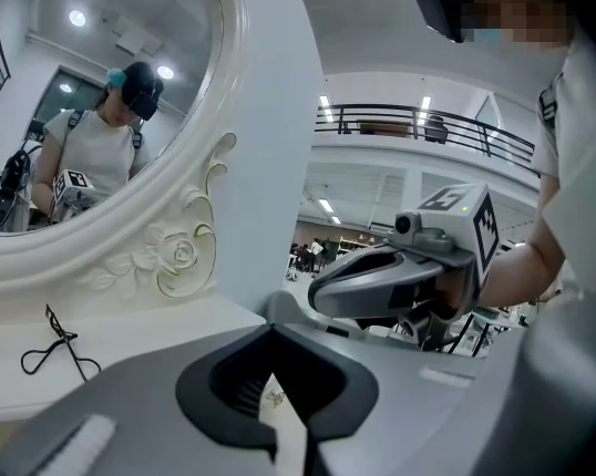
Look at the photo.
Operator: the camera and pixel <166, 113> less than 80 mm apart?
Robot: no
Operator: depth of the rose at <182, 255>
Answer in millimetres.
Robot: 212 mm
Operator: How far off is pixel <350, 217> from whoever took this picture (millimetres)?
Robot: 4680 mm
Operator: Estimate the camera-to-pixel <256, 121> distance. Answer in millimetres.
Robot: 379 mm
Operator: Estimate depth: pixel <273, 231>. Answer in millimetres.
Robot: 588 mm
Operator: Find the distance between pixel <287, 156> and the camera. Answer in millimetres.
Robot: 588 mm
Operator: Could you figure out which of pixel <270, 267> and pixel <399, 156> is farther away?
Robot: pixel <399, 156>
